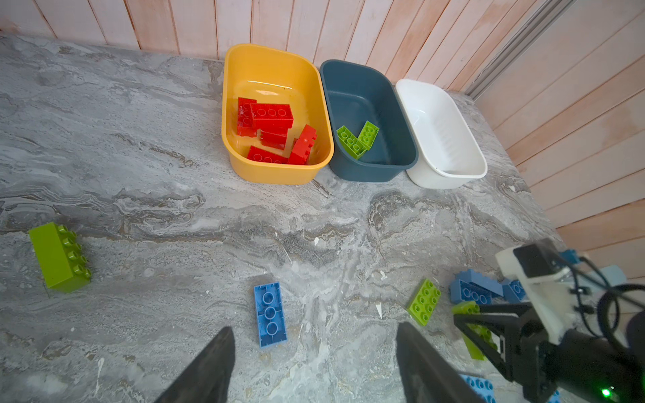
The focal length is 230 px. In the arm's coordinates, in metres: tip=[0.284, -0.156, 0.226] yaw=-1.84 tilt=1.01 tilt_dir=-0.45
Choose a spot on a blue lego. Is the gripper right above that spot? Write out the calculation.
Blue lego: at (272, 329)
Spot straight below the gripper: (268, 340)
Offset right in the picture ≈ 0.005 m
Offset up in the picture ≈ 0.010 m
Picture right, in the arm's axes = (cos(yaw), sin(yaw)) = (cos(-1.84), sin(-1.84)) = (-0.266, -0.964)
Picture up, in the arm's axes = (-sin(yaw), cos(yaw)) = (0.964, -0.266)
Move = offset right * picture right + offset up * picture up = 0.005 * (-0.266, -0.964) + 0.010 * (0.964, -0.266) = (0.008, -0.007) m
Target = tip + move = (0.284, -0.156) + (0.008, -0.007) = (0.292, -0.163) m
Distance to move = sqrt(0.008^2 + (-0.007)^2) = 0.011 m
Lined up (within 0.02 m)? 0.011 < 0.02, so yes
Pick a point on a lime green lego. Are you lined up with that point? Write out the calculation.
Lime green lego: at (424, 303)
Spot straight below the gripper: (268, 340)
Offset right in the picture ≈ 0.230 m
Offset up in the picture ≈ 0.046 m
Picture right, in the arm's axes = (cos(yaw), sin(yaw)) = (cos(-1.84), sin(-1.84)) = (-0.266, -0.964)
Picture up, in the arm's axes = (-sin(yaw), cos(yaw)) = (0.964, -0.266)
Move = offset right * picture right + offset up * picture up = 0.230 * (-0.266, -0.964) + 0.046 * (0.964, -0.266) = (-0.017, -0.234) m
Target = tip + move = (0.284, -0.156) + (-0.017, -0.234) = (0.267, -0.390) m
Distance to move = sqrt((-0.017)^2 + (-0.234)^2) = 0.235 m
Lined up (within 0.02 m)? 0.235 >= 0.02, so no
